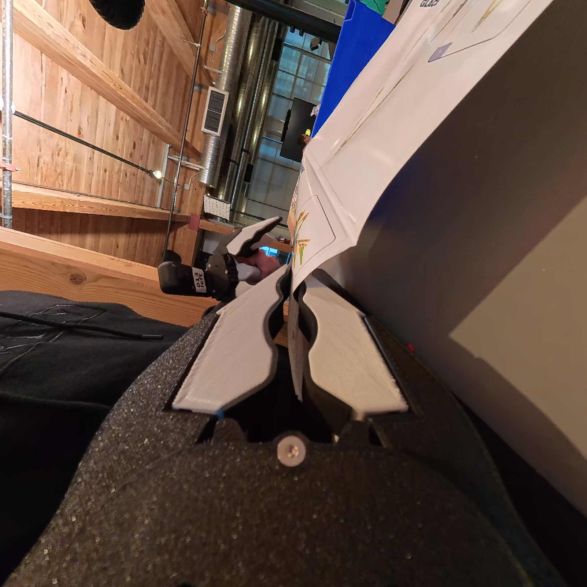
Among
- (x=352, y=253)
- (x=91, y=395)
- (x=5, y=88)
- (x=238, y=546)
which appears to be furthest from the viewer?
(x=5, y=88)

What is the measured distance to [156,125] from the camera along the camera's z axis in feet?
11.09

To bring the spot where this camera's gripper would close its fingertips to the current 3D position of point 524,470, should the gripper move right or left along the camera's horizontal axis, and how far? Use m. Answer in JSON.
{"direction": "right", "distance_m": 0.081}

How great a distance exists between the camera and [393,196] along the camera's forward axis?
268mm

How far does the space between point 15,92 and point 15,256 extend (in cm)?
242.8

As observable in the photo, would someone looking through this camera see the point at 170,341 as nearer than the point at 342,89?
Yes

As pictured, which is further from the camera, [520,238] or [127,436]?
[520,238]

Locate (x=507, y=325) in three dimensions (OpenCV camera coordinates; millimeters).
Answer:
(94, 14, 108)

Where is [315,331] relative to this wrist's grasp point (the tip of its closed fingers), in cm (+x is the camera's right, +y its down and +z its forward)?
(0.8, 3.0, -5.5)

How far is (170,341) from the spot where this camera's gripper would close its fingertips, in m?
0.24

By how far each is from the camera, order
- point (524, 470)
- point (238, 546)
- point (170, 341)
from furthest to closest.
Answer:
point (170, 341) > point (524, 470) > point (238, 546)

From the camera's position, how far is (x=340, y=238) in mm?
102

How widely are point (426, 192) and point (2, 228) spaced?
1.28m

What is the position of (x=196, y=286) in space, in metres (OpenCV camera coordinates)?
(-0.148, -0.011, 0.375)

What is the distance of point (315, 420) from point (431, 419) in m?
0.21

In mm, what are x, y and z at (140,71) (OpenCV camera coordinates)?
(-2043, -2962, 3288)

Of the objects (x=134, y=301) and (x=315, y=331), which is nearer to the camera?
(x=315, y=331)

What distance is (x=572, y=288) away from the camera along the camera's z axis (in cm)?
8.8

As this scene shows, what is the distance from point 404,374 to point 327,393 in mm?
24

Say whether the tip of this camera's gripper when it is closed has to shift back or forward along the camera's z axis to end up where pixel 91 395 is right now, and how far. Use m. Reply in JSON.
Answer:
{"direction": "forward", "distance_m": 0.067}

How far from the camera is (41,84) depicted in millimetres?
2162

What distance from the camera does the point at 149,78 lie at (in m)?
3.48

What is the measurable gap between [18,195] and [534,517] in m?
2.93

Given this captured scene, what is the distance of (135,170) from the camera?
3.73 meters

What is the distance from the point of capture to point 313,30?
89.4 centimetres

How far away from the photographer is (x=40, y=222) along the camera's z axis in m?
2.48

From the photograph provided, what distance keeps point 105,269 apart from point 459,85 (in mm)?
934
